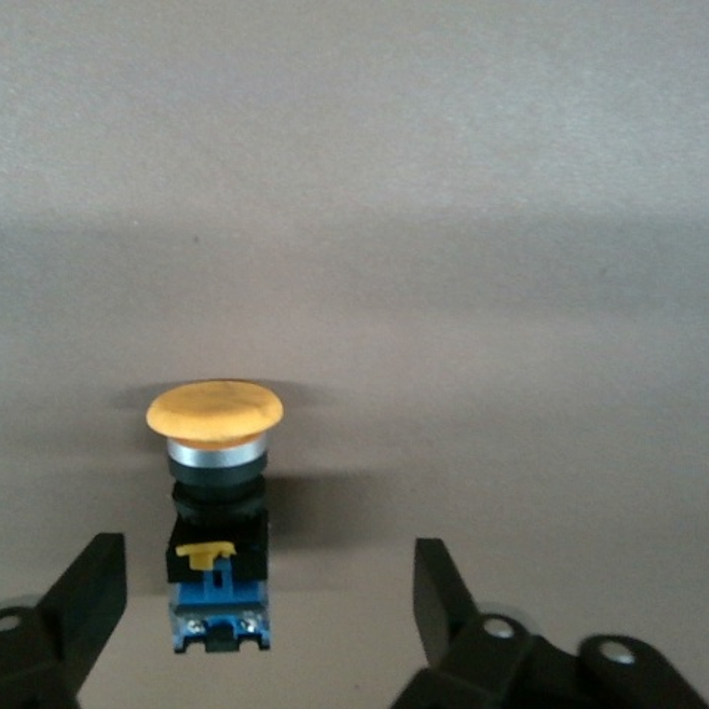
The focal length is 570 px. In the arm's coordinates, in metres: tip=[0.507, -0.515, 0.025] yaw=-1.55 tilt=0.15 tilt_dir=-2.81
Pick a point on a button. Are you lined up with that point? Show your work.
Button: at (216, 504)
Spot straight below the gripper: (270, 576)
Error right in the image ≈ -0.015 m
Error up in the image ≈ 0.021 m
Image right, in the arm's axes = (cos(yaw), sin(yaw)) = (cos(-1.55), sin(-1.55)) = (0.021, -1.000)
Image up, in the arm's axes = (-sin(yaw), cos(yaw)) = (1.000, 0.021)
Move = error right * image right + error up * image up = -0.015 * (0.021, -1.000) + 0.021 * (1.000, 0.021) = (0.021, 0.015) m
Target = tip + move = (0.507, -0.515) + (0.021, 0.015) = (0.528, -0.500) m
Distance to move = sqrt(0.021^2 + 0.015^2) = 0.026 m
Lined up (within 0.02 m)? 0.026 >= 0.02, so no
